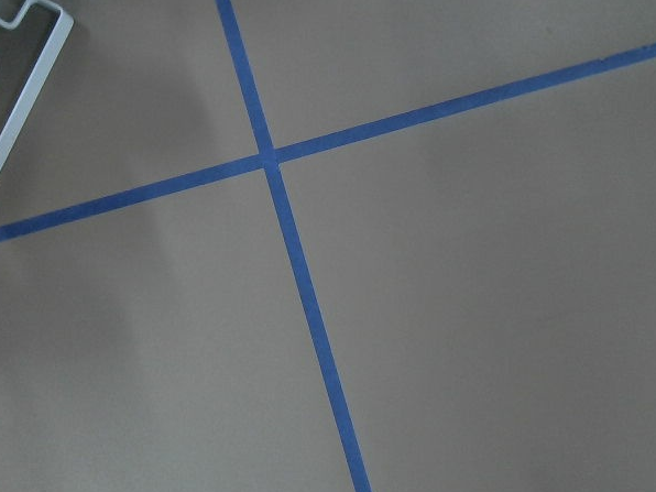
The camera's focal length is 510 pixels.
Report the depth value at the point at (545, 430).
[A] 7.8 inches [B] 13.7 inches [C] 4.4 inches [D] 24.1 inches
[B] 13.7 inches
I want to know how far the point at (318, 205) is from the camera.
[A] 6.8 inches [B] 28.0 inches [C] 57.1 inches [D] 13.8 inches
[D] 13.8 inches
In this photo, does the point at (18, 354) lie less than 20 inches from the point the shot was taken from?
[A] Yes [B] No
[A] Yes
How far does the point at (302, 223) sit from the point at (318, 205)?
0.7 inches
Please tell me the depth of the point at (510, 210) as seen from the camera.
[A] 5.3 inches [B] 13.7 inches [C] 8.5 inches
[B] 13.7 inches
